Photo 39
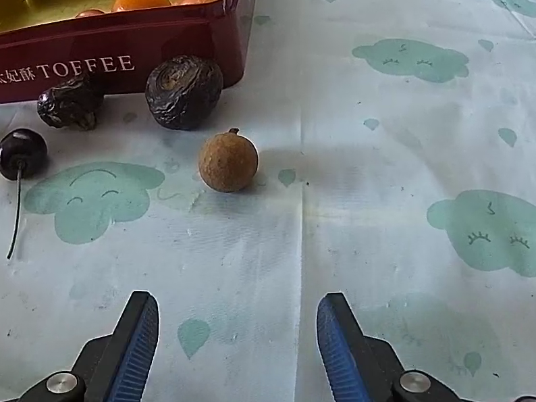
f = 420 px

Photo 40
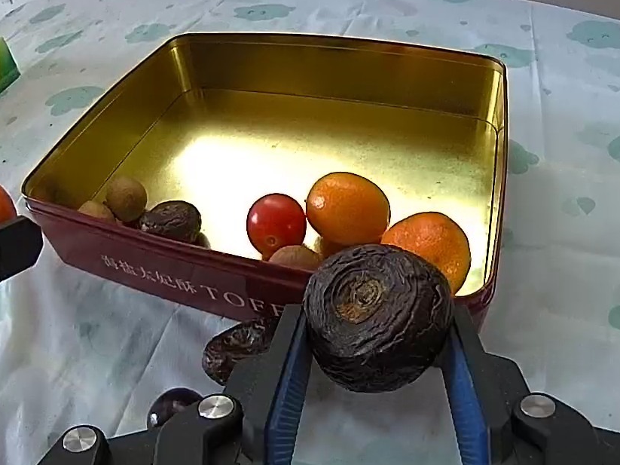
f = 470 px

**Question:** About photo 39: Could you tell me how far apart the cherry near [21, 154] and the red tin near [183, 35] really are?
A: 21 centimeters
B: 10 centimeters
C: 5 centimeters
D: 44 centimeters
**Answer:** B: 10 centimeters

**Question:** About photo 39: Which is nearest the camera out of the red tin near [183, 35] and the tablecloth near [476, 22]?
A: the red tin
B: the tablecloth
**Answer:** A: the red tin

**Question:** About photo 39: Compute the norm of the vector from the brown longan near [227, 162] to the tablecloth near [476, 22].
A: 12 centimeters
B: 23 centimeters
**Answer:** B: 23 centimeters

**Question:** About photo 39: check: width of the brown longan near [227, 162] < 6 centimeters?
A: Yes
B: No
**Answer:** A: Yes

